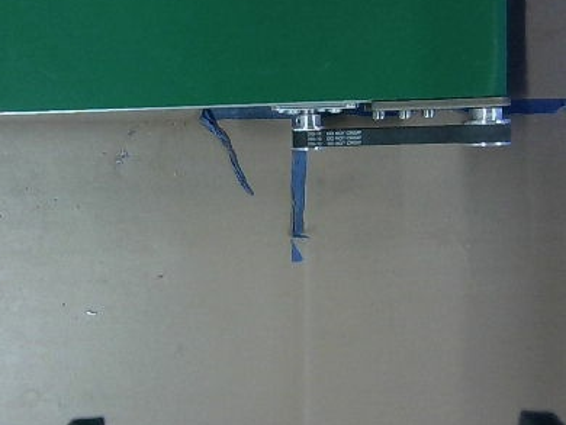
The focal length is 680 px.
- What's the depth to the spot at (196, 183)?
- Approx. 449mm.
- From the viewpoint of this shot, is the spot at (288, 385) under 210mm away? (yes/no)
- No.
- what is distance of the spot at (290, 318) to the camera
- Approx. 467mm.
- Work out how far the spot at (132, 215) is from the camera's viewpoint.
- Approx. 449mm.
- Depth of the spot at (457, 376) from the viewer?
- Approx. 481mm.
